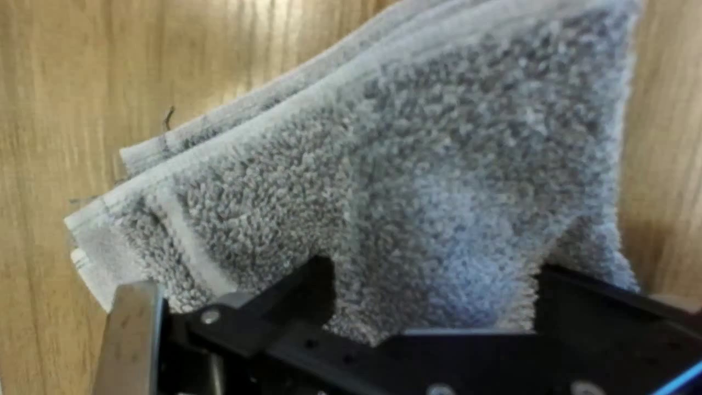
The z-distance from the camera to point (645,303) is 103 millimetres.
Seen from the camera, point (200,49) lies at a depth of 129 millimetres.
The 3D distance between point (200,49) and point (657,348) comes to 143 millimetres.
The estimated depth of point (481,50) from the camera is 110 millimetres.
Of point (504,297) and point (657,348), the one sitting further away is point (504,297).
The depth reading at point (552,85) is 110 millimetres.
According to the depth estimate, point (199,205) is 136 millimetres from the camera.
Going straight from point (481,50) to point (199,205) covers 100 millimetres.
